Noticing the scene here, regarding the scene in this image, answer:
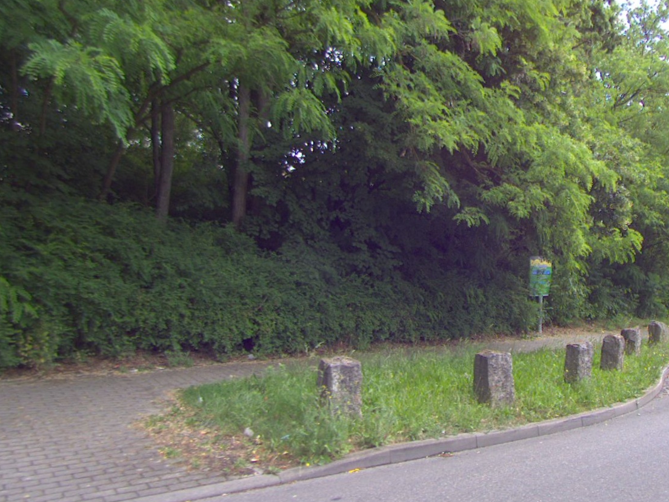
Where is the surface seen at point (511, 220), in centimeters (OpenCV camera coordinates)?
(370, -63, 1217)

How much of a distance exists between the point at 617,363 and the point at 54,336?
320 inches

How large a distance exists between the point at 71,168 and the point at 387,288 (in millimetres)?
5530

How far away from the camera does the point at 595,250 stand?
39.0 feet

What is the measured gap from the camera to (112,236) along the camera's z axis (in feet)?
27.9

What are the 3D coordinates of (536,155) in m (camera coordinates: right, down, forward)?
(3.00, -1.38, 8.63)

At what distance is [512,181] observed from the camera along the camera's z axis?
9419 millimetres

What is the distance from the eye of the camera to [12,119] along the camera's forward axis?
950 cm

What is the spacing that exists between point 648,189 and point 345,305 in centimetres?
1071

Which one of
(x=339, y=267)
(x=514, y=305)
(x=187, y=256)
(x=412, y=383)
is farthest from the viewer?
(x=514, y=305)

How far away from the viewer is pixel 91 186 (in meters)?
10.7

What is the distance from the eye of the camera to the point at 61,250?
8.07m

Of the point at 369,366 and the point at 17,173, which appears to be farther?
the point at 17,173

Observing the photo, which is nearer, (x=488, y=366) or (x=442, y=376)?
(x=488, y=366)

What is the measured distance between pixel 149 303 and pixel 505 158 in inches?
229

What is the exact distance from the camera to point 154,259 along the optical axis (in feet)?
29.4

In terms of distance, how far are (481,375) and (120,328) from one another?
510 centimetres

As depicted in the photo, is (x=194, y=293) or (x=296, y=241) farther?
(x=296, y=241)

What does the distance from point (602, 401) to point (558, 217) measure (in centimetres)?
370

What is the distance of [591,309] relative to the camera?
17704 millimetres

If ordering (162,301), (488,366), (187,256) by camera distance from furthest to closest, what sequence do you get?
(187,256) → (162,301) → (488,366)

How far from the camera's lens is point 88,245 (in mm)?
8391

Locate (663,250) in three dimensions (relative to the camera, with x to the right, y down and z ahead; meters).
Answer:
(12.66, -0.07, 21.46)
